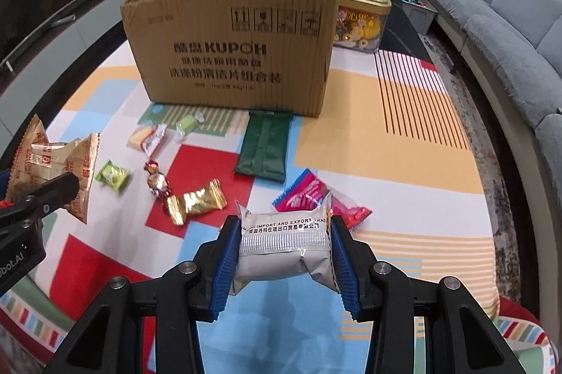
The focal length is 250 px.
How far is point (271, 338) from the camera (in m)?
0.156
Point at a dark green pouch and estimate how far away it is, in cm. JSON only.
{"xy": [264, 151], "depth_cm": 25.4}
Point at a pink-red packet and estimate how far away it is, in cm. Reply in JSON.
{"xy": [308, 190], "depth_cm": 20.6}
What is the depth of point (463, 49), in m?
0.950
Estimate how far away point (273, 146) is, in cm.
25.8
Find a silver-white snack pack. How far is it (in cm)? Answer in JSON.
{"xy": [281, 245], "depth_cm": 9.8}
